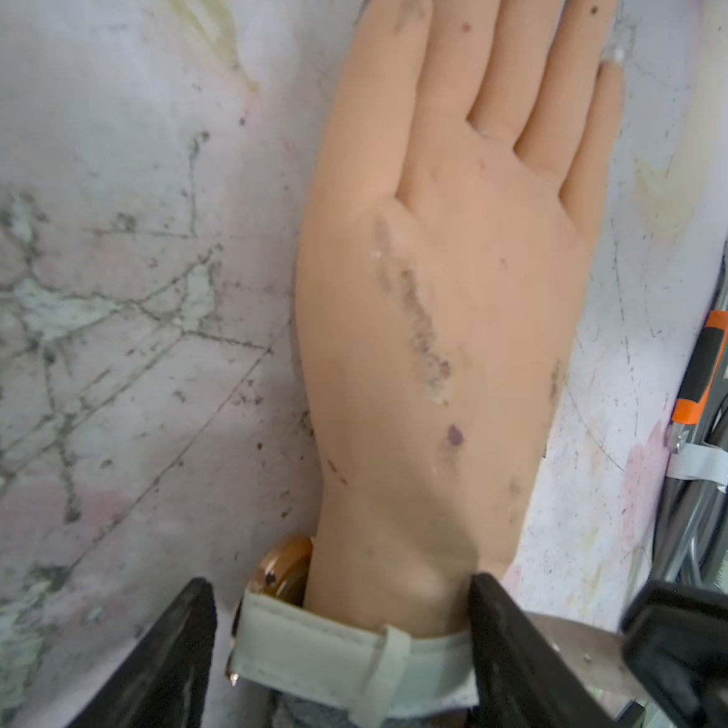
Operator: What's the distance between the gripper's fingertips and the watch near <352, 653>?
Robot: The watch near <352, 653> is 1.4cm away.
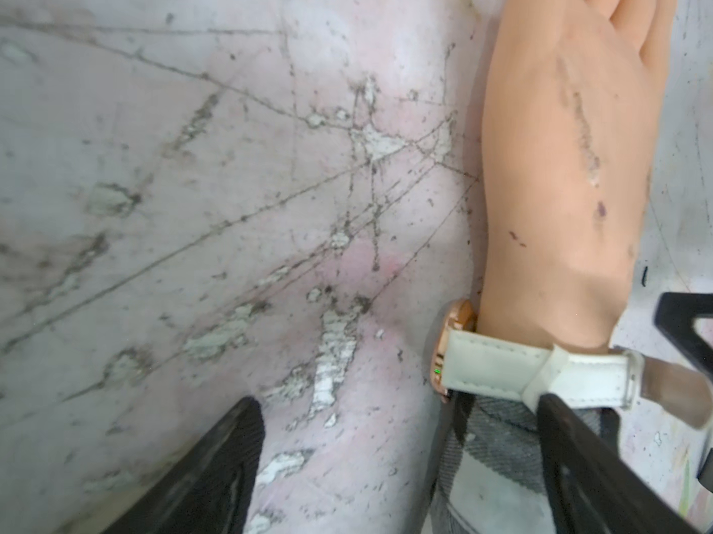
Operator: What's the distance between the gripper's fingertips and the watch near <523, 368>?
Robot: The watch near <523, 368> is 4.2cm away.
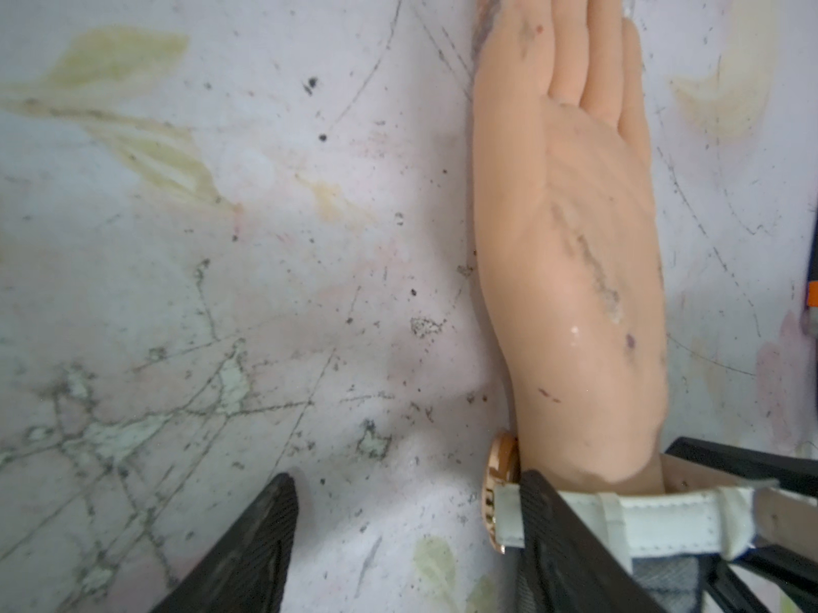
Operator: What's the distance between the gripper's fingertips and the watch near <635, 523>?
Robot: The watch near <635, 523> is 5.8cm away.
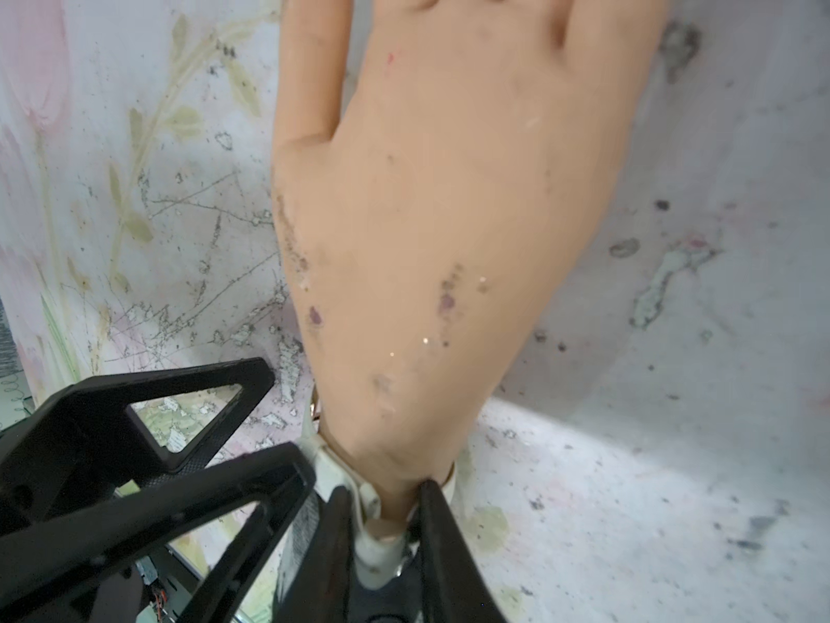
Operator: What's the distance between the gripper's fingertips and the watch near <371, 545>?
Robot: The watch near <371, 545> is 1.0cm away.
